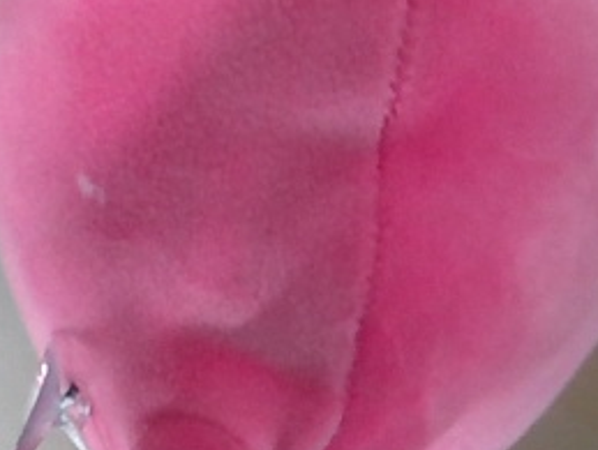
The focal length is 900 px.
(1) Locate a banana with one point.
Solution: I can't answer that: there isn't a banana in the photo.
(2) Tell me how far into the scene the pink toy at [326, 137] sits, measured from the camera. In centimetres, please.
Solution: 15.5 cm
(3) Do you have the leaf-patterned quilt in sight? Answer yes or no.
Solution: no
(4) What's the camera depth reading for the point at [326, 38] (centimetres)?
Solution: 15.7 cm
